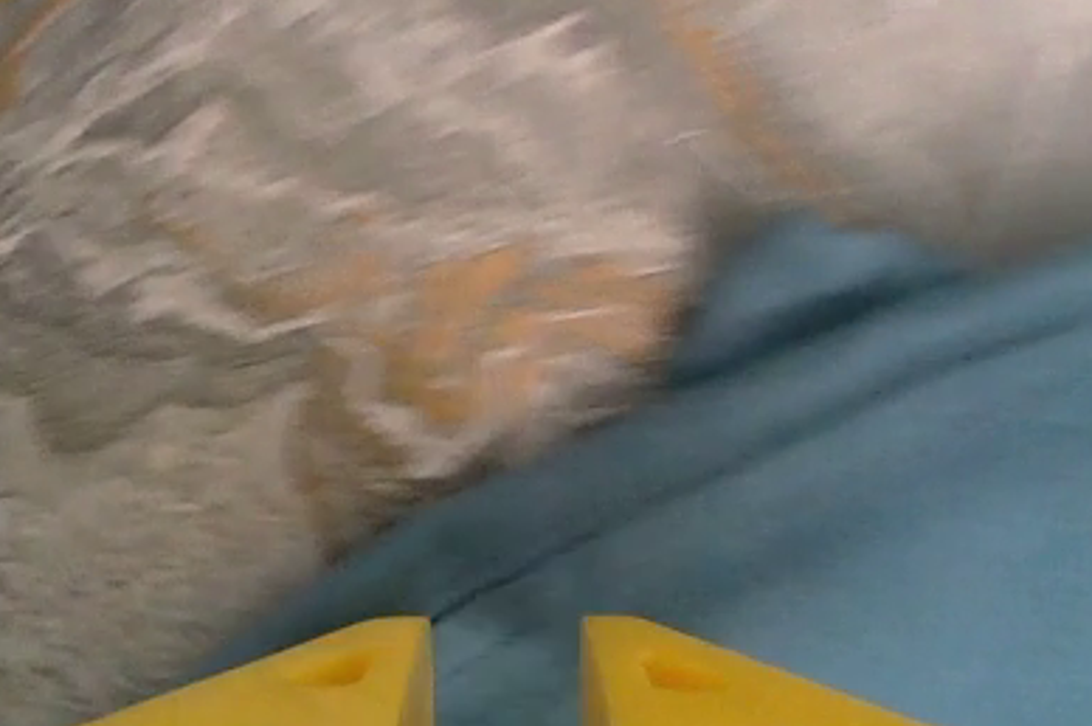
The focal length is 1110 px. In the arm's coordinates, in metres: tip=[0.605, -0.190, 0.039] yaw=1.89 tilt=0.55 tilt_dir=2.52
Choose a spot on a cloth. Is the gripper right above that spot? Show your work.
Cloth: at (1048, 507)
Spot straight below the gripper: (479, 653)
Error right in the image ≈ 0.062 m
Error up in the image ≈ 0.006 m
Image right, in the arm's axes = (cos(yaw), sin(yaw)) = (cos(1.89), sin(1.89)) = (-0.314, 0.949)
Image up, in the arm's axes = (-sin(yaw), cos(yaw)) = (-0.949, -0.314)
Move = error right × image right + error up × image up = 0.062 × (-0.314, 0.949) + 0.006 × (-0.949, -0.314) = (-0.025, 0.057) m
Target = tip + move = (0.605, -0.190) + (-0.025, 0.057) = (0.580, -0.133) m
Distance to move = √((-0.025)² + 0.057²) = 0.062 m
Lined up (within 0.02 m)? 0.062 ≥ 0.02, so no
